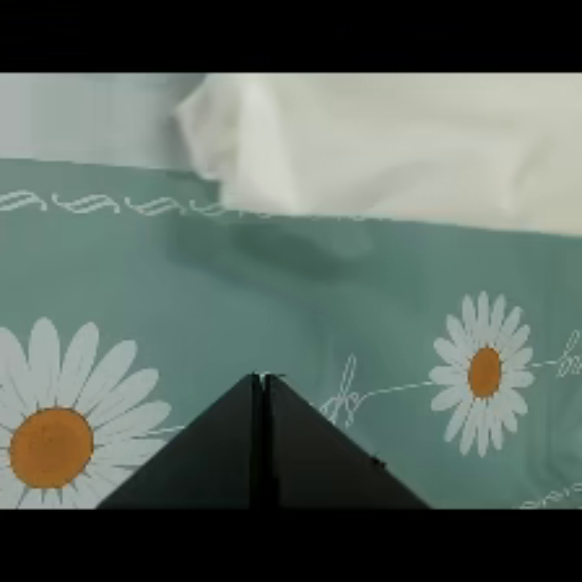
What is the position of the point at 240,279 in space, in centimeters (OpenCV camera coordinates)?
(-1.7, -1.2, 34.5)

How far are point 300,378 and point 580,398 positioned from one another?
0.300 m

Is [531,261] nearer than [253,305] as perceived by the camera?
No

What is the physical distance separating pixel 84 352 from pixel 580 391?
1.406 feet

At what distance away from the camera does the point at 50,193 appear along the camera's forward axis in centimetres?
28.8

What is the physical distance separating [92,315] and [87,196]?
57 millimetres

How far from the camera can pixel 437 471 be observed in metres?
0.436

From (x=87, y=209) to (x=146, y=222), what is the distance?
0.100 feet

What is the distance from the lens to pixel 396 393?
1.352ft

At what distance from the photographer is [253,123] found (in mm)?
348

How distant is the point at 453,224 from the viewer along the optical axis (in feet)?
1.446

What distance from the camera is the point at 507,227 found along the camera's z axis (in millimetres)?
476

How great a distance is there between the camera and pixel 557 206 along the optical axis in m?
0.509

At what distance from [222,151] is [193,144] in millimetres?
17

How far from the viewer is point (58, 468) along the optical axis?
0.291 metres

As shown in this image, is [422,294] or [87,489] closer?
[87,489]

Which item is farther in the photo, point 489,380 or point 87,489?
point 489,380

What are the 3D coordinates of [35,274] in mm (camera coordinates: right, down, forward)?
(-108, -12, 284)

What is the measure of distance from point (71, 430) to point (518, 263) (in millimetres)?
354

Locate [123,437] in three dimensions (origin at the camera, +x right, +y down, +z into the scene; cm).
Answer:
(-7.3, 6.8, 30.9)

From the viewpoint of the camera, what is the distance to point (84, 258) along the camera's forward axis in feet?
0.972
